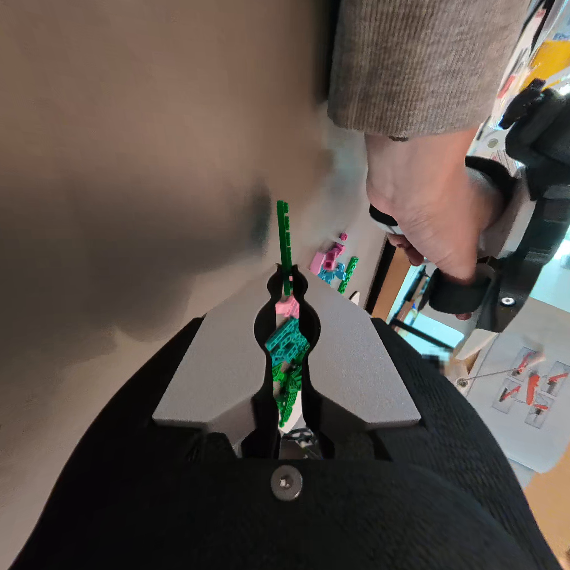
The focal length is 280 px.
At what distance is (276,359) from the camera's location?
24.1 centimetres

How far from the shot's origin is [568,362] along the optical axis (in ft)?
1.006

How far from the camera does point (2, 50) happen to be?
5.3 cm

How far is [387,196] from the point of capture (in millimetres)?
167

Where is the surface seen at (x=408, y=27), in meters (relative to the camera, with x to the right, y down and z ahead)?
(0.043, -0.089, 0.098)

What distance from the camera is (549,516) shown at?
33.2 centimetres

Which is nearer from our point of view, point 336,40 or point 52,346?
point 52,346

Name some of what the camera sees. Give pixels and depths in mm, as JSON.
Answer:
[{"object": "thin green plate", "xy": [284, 236], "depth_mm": 132}]

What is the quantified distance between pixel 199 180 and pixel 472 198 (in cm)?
15.3

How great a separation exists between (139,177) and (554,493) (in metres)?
0.530

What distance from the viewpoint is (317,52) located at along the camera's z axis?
12.2 centimetres

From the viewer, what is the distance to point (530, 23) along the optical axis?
0.266 metres

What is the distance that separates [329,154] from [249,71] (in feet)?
0.266

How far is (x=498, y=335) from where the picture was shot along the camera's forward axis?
0.319 m

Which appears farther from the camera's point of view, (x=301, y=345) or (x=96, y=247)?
(x=301, y=345)

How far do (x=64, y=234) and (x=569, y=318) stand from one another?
443mm

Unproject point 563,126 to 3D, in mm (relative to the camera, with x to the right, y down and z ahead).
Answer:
(139, -79, 138)

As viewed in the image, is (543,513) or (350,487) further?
(543,513)
